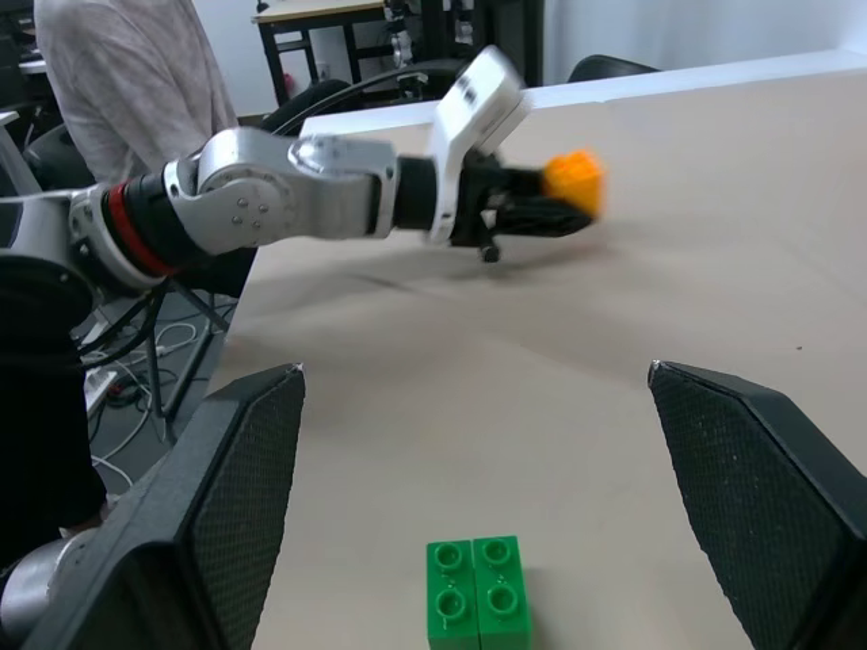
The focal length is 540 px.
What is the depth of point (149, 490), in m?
0.07
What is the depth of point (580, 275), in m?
0.37
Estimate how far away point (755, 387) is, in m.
0.08
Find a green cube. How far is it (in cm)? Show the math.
Location: (501, 595)
Endpoints: (477, 596), (524, 592)
Apparent span = √((524 - 477)² + (596 - 592)²) = 47 px
Physical span ≈ 1.6 cm
Distance = focal length × physical span / apparent span = 540 × 1.6 / 47 = 18.4 cm
